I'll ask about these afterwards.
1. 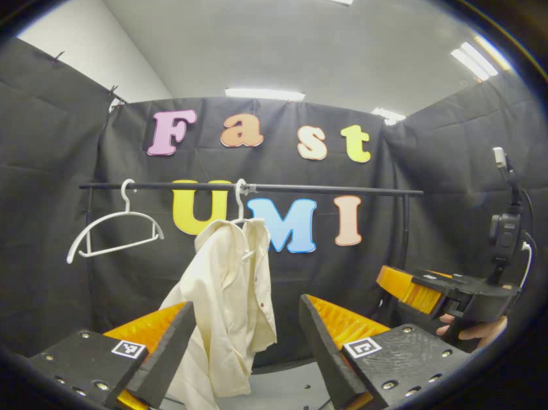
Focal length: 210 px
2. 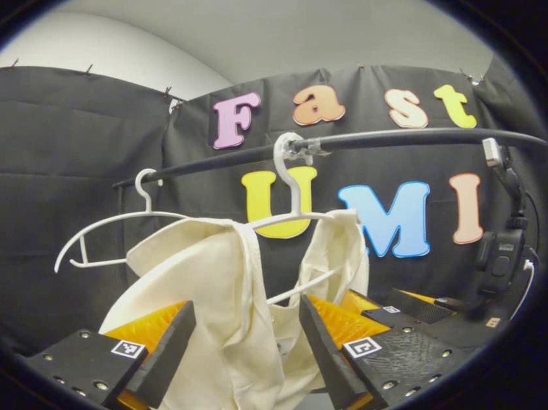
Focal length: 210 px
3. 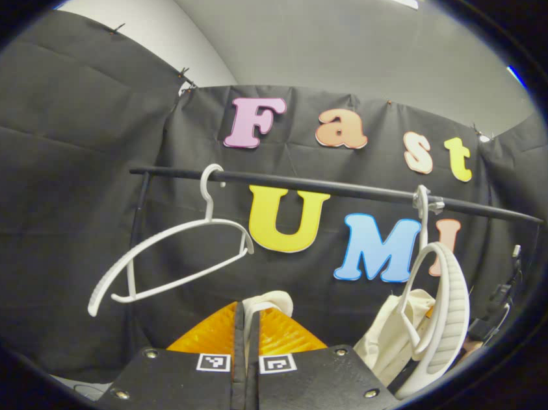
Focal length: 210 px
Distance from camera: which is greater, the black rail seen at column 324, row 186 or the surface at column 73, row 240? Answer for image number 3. That's the surface at column 73, row 240.
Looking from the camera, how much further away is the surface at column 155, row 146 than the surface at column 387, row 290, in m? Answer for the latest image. by 0.2 m
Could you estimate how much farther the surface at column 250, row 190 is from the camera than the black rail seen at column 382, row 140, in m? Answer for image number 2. About 0.8 m further away.
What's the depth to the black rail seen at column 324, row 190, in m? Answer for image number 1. Depth: 0.5 m.
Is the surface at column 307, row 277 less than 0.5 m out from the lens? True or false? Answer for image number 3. false
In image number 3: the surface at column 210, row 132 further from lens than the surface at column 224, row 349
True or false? true
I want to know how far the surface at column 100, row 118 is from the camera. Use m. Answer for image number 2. Roughly 0.8 m from the viewpoint.
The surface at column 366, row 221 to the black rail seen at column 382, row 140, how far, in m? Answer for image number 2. They're about 0.6 m apart.
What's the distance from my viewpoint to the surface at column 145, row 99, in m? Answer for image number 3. 0.8 m, roughly.
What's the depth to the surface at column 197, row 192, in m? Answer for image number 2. The depth is 1.0 m.
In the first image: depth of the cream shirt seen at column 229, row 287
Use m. Somewhere near 0.4 m.
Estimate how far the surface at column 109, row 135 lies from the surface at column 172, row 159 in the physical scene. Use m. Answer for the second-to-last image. Roughly 0.4 m.
